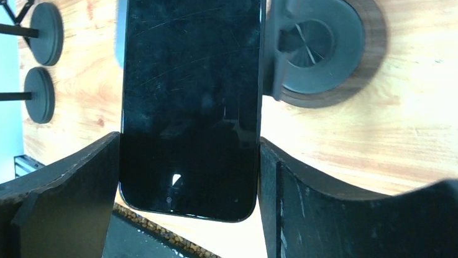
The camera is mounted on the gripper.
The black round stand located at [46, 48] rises 0.020 metres from the tabletop.
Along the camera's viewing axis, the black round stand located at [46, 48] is 0.464 metres out.
